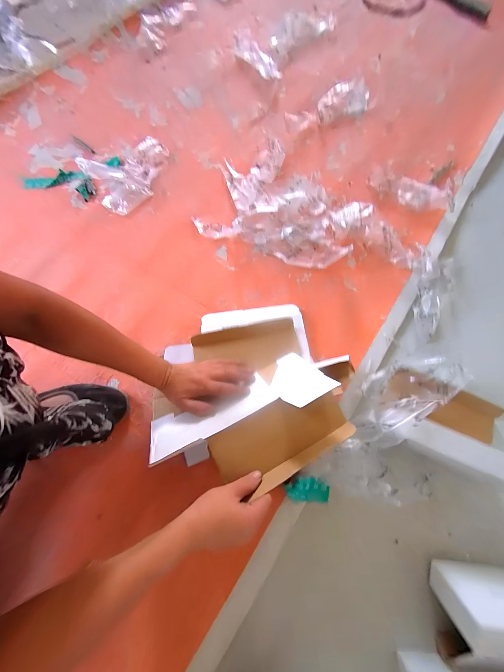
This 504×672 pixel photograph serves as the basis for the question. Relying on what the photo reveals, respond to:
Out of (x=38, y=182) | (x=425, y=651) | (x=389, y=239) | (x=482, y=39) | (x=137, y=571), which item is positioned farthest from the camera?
(x=482, y=39)

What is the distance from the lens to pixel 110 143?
722 millimetres

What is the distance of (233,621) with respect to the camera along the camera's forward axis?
1.282ft

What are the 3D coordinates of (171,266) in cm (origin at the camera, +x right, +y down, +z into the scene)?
(-19.3, -16.7, 58.5)

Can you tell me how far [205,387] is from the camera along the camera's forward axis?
421mm

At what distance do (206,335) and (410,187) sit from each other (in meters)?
0.672

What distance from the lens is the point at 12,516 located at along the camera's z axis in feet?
1.277

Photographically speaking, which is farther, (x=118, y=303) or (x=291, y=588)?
(x=118, y=303)

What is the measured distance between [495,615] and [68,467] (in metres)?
0.693

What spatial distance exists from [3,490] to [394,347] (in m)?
0.607

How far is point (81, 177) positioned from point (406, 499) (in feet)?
3.448

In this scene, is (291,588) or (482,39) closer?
(291,588)

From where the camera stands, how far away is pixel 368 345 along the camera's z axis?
1.749 feet

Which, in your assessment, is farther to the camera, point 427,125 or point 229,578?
point 427,125

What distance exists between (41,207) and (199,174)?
422mm

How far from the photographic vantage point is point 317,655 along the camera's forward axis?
382mm

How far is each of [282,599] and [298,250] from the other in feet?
2.283

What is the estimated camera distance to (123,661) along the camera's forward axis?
36.2 cm

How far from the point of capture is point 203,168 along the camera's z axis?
712mm

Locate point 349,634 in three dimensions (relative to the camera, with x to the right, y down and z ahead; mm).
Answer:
(157, 481, 393)

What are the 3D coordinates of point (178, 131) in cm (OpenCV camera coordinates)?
(-22.2, -61.8, 73.9)

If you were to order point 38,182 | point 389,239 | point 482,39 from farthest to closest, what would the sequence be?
point 482,39 → point 38,182 → point 389,239

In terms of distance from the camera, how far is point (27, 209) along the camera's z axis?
0.642 meters
